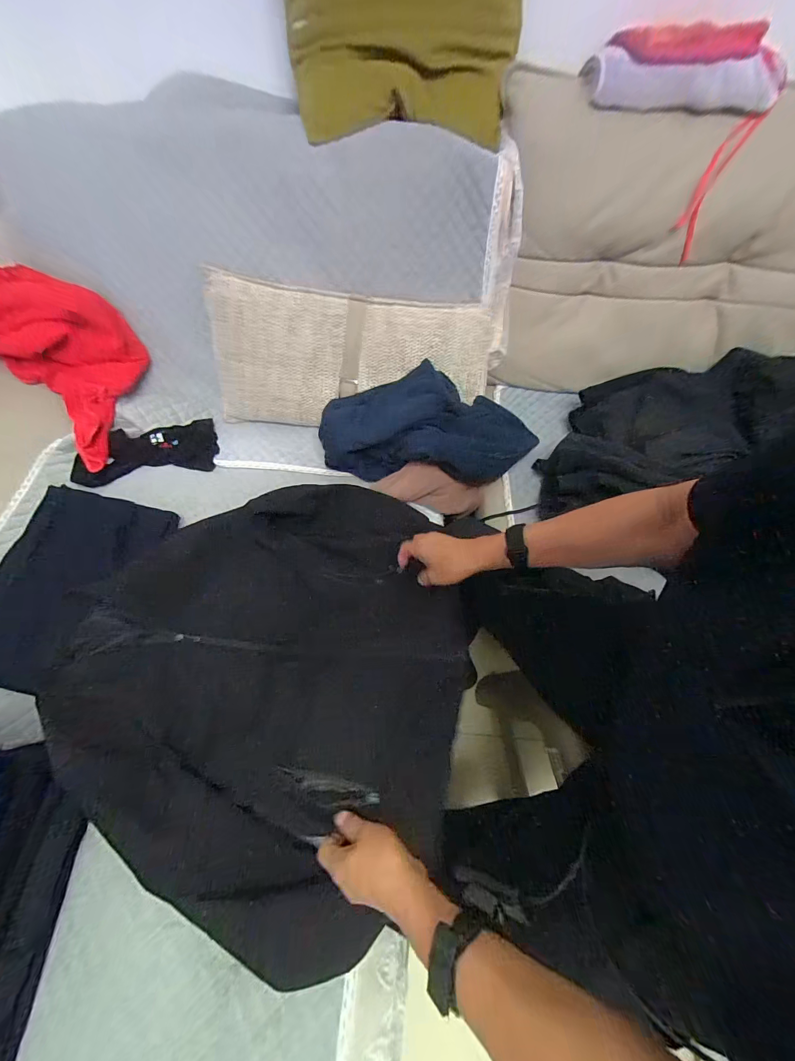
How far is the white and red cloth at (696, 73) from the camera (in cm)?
64.8
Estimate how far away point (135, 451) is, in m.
0.817
